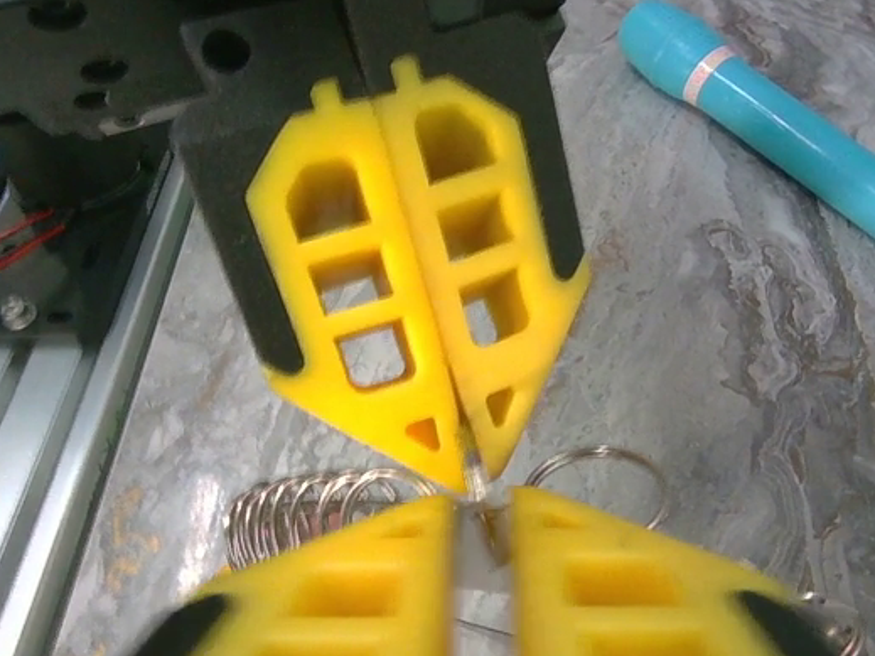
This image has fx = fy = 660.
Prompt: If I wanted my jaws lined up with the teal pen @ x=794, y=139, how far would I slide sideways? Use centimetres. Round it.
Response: Right: 17 cm

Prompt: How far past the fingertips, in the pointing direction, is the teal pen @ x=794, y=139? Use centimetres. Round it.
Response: 27 cm

